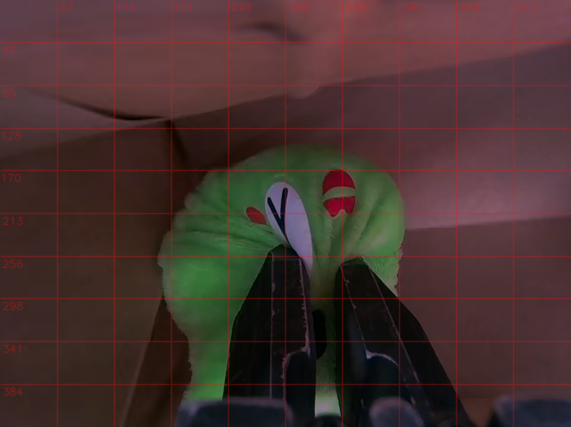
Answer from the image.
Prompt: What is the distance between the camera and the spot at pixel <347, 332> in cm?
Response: about 7.0cm

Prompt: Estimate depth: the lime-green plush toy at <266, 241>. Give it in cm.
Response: about 10.4cm

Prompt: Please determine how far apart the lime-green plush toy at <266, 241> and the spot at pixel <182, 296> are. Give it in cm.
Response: about 3.2cm

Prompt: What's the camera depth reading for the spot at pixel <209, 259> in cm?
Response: about 10.7cm

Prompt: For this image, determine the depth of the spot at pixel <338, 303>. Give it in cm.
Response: about 7.9cm

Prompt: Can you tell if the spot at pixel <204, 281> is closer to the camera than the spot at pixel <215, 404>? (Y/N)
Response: N

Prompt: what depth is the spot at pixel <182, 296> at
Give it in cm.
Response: about 10.9cm

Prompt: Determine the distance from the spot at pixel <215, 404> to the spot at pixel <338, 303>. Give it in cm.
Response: about 3.7cm

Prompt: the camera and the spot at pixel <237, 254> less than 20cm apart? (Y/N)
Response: Y

